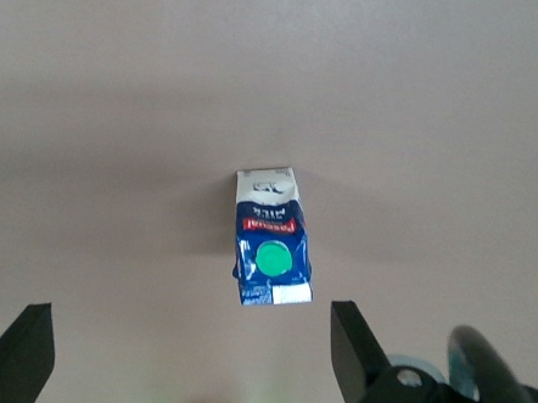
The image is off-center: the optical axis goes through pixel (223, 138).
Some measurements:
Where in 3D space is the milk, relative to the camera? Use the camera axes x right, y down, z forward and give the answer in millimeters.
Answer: (48, 99, 461)
